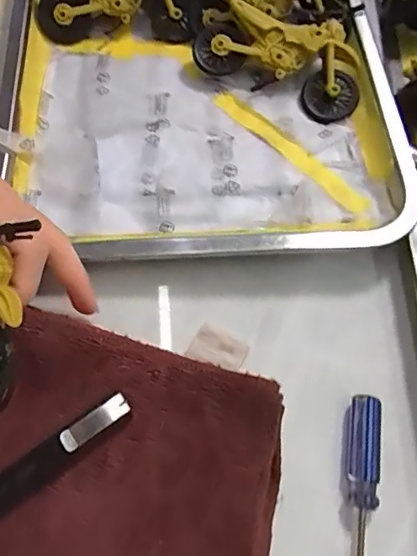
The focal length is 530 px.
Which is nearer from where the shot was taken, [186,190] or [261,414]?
[261,414]

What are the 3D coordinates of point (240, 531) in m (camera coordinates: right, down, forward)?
(0.014, 0.113, 0.248)

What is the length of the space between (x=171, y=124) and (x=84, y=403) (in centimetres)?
19.2

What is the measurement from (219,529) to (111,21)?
335 mm

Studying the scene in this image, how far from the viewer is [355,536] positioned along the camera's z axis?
0.270 m

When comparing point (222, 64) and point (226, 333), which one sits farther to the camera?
point (222, 64)

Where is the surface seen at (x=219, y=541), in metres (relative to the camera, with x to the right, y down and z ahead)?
(0.004, 0.117, 0.248)

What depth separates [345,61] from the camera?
355 millimetres

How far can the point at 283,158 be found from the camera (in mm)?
346

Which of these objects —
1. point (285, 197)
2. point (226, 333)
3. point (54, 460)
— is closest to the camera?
point (54, 460)

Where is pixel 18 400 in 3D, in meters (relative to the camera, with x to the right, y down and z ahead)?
(-0.095, 0.061, 0.262)

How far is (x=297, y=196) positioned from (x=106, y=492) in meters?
0.201

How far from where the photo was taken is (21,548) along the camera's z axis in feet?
0.805

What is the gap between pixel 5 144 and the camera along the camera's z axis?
1.039ft

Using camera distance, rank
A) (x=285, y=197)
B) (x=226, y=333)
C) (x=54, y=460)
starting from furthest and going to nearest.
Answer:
1. (x=285, y=197)
2. (x=226, y=333)
3. (x=54, y=460)

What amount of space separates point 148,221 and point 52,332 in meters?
0.093

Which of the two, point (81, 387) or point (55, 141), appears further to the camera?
point (55, 141)

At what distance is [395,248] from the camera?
31.3 centimetres

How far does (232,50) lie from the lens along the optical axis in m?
0.354

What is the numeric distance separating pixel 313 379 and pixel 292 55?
21.4 centimetres

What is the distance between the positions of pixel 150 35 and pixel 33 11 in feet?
0.292

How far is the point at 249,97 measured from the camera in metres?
0.363

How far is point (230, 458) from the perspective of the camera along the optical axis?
26.0cm
